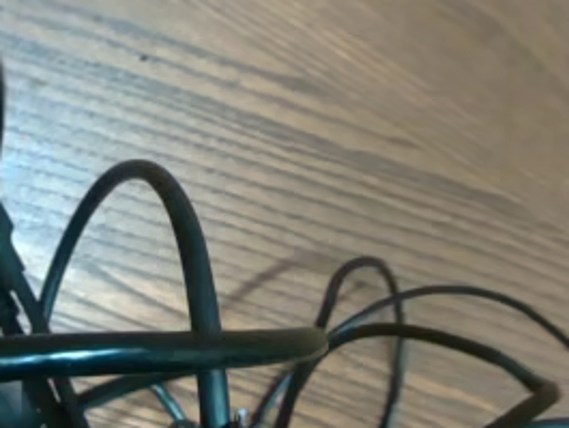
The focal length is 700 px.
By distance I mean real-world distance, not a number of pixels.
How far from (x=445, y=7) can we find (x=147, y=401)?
274mm

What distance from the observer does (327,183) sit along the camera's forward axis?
1.150 ft

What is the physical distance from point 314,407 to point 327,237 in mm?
82

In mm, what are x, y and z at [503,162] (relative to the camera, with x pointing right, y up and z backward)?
(131, 31, -431)

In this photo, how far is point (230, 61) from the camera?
0.320 meters

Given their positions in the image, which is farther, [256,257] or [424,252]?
[424,252]

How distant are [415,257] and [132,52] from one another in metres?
0.188

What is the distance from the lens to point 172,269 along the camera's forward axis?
29.8 centimetres

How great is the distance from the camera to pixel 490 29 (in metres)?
0.430

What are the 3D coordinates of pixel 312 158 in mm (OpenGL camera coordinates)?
(13, 27, -346)

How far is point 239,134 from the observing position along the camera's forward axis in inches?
12.64

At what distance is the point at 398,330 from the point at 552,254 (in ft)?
0.466

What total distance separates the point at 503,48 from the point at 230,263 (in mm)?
234

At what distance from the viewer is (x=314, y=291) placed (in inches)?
13.50

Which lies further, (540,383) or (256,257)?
(540,383)

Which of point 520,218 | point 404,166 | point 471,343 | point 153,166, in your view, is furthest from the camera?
point 520,218

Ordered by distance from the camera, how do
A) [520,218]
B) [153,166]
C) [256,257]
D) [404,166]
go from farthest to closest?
[520,218]
[404,166]
[256,257]
[153,166]

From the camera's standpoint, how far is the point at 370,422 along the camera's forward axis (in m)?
0.361

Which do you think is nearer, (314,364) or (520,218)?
(314,364)

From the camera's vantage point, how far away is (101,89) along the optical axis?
282mm

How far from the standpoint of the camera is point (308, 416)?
33.8 cm

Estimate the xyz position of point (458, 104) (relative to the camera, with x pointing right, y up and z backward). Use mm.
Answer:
(99, 63, -410)

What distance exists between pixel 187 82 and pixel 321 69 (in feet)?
0.252
